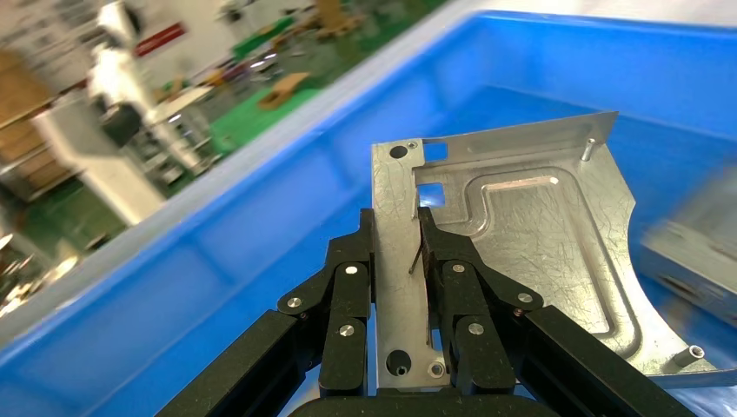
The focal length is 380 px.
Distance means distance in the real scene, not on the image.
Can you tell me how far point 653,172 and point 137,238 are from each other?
0.386m

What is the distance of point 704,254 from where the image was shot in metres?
0.193

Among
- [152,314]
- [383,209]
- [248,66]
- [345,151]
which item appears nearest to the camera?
[383,209]

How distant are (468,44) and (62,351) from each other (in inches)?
14.76

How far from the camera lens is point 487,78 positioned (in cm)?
38.0

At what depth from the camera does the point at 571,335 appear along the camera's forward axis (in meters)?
0.092

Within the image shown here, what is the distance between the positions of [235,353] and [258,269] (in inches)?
7.59

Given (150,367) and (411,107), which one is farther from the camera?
(411,107)

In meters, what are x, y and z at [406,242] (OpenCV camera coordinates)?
(0.015, 0.012, 0.153)

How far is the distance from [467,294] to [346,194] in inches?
8.34

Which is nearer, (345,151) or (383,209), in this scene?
(383,209)

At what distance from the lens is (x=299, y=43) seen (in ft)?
11.604

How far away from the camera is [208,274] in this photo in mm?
250

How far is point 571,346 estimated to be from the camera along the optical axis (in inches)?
3.50

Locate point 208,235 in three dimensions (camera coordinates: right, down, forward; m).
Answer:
(-0.103, 0.014, 0.241)

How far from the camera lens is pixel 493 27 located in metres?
0.340

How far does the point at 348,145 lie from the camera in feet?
0.973
